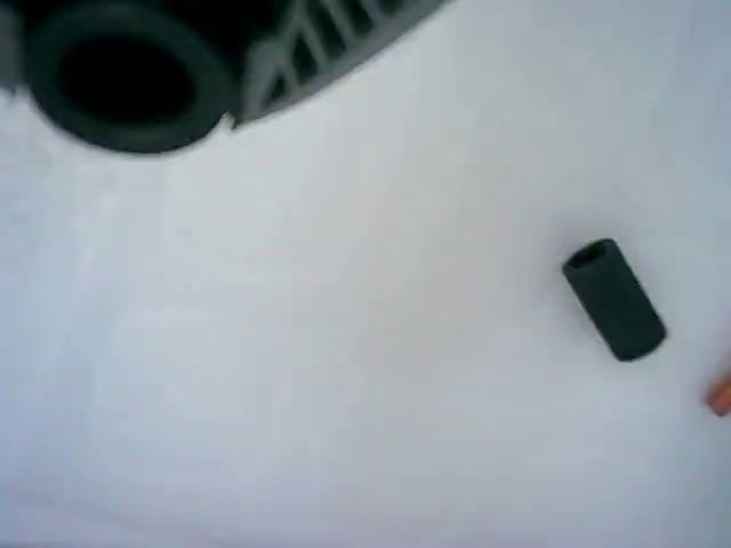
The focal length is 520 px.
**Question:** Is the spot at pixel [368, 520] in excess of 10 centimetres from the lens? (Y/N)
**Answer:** Y

